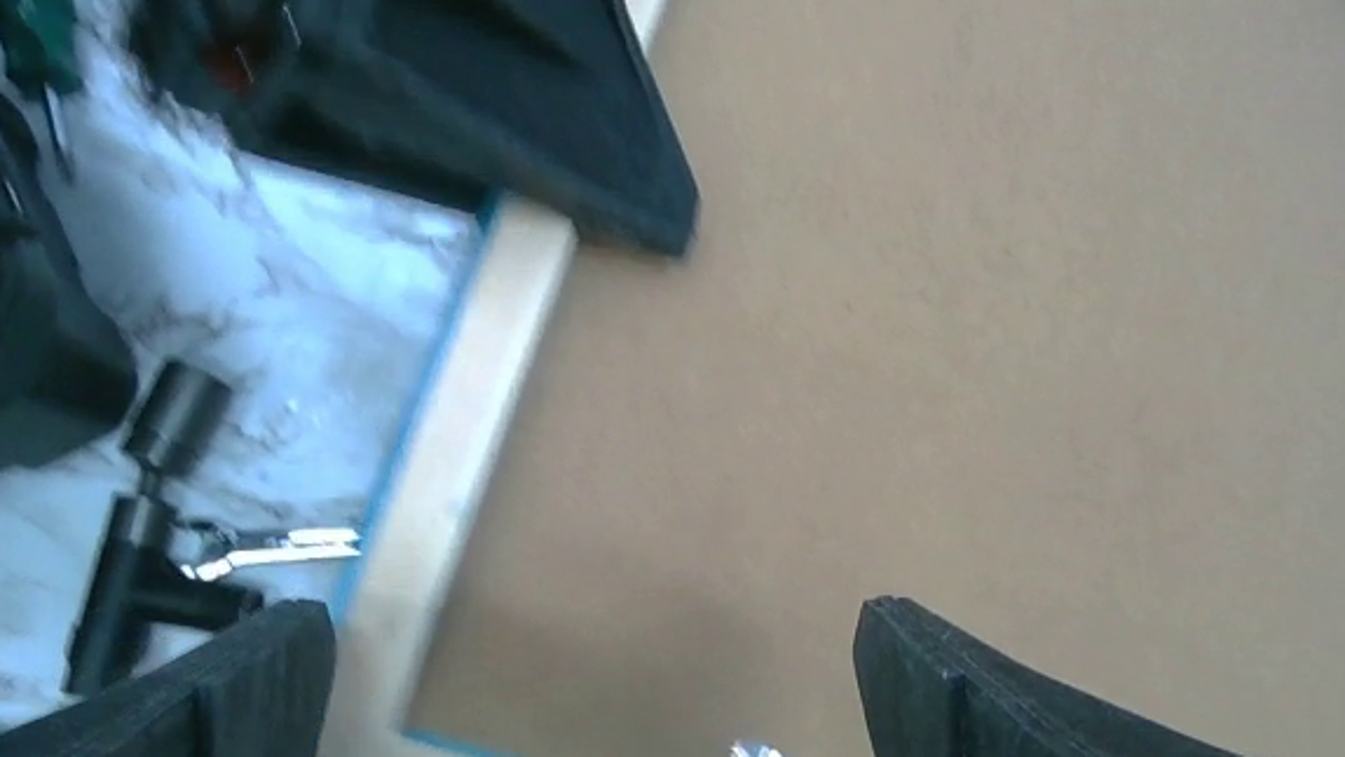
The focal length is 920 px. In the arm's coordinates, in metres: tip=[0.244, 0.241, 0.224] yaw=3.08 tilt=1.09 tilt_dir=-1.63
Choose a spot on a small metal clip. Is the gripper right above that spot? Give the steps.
Small metal clip: pixel (228, 551)
Where the gripper would land: (603, 640)
Offset right in the picture ≈ -0.150 m
Offset up in the picture ≈ 0.046 m
Picture right, in the arm's axes = (cos(yaw), sin(yaw)) = (cos(3.08), sin(3.08)) = (-0.998, 0.062)
Picture up, in the arm's axes = (-sin(yaw), cos(yaw)) = (-0.062, -0.998)
Move = offset right × picture right + offset up × picture up = -0.150 × (-0.998, 0.062) + 0.046 × (-0.062, -0.998) = (0.147, -0.055) m
New position = tip + move = (0.244, 0.241) + (0.147, -0.055) = (0.391, 0.186) m
Distance to move = √(0.147² + (-0.055)²) = 0.157 m
Lined up (within 0.02 m)? 0.157 ≥ 0.02, so no
